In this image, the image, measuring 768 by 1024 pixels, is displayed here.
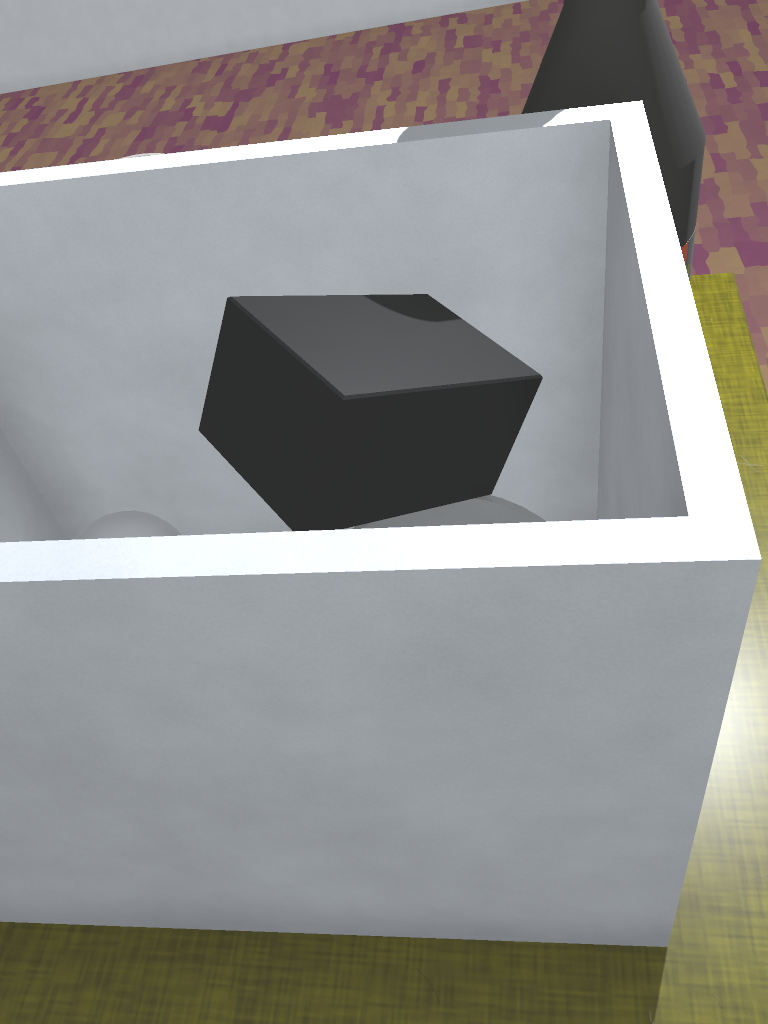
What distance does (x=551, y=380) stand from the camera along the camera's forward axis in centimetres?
37.7

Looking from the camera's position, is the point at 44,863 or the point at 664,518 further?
the point at 44,863

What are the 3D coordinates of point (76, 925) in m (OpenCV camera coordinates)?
(-0.124, 0.167, 0.364)

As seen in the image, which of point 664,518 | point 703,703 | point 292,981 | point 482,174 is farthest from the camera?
point 292,981

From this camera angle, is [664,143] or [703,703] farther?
[664,143]

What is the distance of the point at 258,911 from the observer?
1.096 ft

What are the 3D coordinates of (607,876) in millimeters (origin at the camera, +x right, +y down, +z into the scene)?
(70, 115, 283)

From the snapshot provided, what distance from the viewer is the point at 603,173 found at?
0.310 m

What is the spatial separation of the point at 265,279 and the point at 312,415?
0.125 meters

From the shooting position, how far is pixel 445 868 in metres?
0.289

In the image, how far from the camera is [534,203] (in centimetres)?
32.0

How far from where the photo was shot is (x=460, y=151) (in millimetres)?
308

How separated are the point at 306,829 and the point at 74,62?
12.577 ft

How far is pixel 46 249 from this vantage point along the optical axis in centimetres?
35.1

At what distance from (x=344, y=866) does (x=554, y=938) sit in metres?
0.092

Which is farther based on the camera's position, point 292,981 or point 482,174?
point 292,981

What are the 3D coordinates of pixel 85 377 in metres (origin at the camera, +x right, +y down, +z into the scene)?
(-0.132, -0.060, 0.398)

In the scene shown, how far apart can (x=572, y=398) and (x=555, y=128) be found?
0.118 m

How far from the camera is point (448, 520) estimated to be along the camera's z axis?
1.073ft

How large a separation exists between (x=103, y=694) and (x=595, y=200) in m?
0.232

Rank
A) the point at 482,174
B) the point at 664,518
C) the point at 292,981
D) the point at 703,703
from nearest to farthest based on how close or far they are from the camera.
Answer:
1. the point at 664,518
2. the point at 703,703
3. the point at 482,174
4. the point at 292,981

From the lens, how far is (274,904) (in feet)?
1.073

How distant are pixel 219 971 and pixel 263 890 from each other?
53mm
